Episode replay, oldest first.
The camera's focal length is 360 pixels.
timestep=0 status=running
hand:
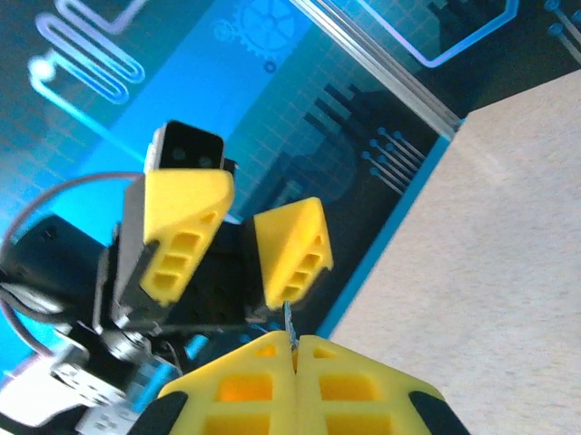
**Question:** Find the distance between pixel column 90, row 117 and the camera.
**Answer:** Roughly 68.9 cm.

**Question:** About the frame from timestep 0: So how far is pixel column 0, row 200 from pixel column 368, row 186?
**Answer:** It comes to 75.2 cm.

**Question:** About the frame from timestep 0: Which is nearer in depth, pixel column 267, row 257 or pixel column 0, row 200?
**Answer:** It looks like pixel column 267, row 257 is nearer.

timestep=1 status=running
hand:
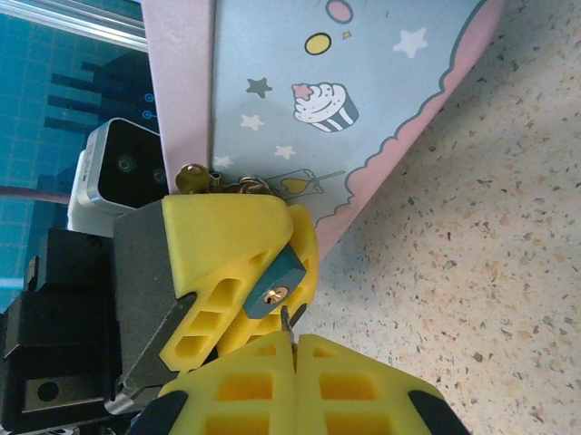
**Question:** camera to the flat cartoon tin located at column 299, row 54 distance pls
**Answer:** Estimated at 7.1 cm.

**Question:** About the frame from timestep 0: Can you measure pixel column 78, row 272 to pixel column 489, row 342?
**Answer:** 43.4 cm

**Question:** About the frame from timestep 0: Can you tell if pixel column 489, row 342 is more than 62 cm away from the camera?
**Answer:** No.

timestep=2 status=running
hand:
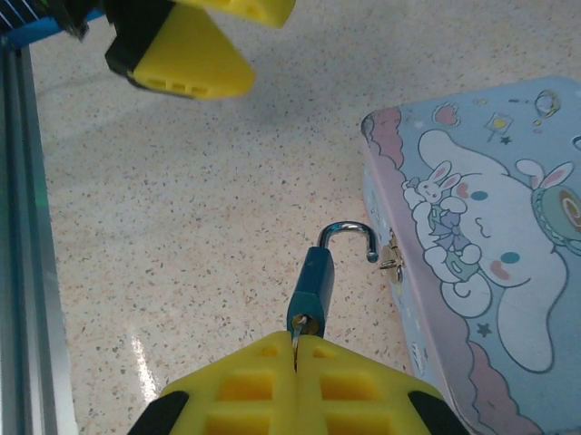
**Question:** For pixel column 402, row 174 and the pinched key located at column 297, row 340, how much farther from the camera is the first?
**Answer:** Something like 10.4 cm.

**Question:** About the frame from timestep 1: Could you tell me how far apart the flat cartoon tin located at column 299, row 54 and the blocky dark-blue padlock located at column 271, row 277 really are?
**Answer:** 6.3 cm

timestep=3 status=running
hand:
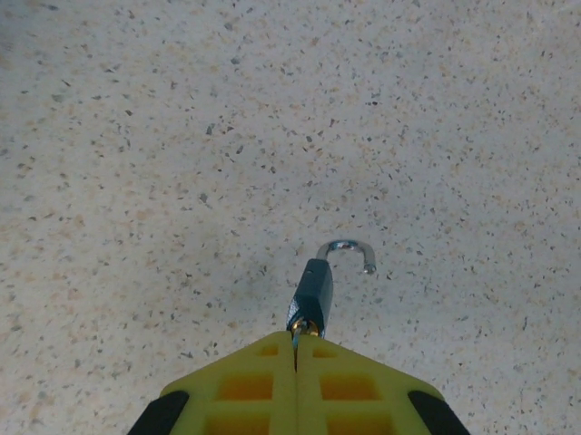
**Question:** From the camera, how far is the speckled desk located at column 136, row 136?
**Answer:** 15.4 cm.

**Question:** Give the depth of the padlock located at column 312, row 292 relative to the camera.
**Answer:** About 10.2 cm.

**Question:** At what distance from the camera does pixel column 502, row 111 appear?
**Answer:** Its depth is about 21.2 cm.

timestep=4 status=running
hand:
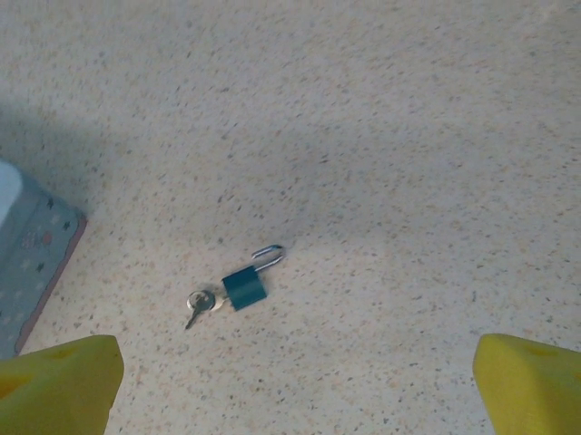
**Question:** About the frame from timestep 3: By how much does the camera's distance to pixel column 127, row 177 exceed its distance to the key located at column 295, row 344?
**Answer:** 6.7 cm farther.

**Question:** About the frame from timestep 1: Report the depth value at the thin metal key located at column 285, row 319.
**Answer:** About 12.5 cm.

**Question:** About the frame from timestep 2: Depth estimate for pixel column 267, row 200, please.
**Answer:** Its depth is about 28.4 cm.

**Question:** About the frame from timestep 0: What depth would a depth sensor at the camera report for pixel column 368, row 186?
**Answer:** Around 85.1 cm.

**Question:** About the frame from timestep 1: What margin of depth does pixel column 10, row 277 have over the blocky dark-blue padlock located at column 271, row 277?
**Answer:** Around 48.8 cm, I think.

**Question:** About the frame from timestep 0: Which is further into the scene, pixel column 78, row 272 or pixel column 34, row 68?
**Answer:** Probably pixel column 34, row 68.

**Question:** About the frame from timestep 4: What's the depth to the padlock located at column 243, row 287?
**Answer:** Roughly 24.2 cm from the viewpoint.

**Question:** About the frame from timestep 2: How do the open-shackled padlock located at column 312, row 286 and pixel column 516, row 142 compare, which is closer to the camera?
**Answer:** The closer one is the open-shackled padlock located at column 312, row 286.

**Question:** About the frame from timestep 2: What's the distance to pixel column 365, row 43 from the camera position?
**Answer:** Close to 36.7 cm.

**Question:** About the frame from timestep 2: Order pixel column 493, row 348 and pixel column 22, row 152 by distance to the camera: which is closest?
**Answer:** It's pixel column 493, row 348.

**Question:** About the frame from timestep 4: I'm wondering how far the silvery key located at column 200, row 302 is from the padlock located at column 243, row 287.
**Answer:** Somewhere around 3.2 cm.

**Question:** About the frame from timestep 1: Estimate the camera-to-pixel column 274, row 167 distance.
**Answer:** 10.7 cm from the camera.

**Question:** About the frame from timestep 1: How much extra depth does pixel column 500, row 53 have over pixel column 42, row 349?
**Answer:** Approximately 2.1 cm.

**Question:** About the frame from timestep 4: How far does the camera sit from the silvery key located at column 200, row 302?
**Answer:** Close to 24.5 cm.

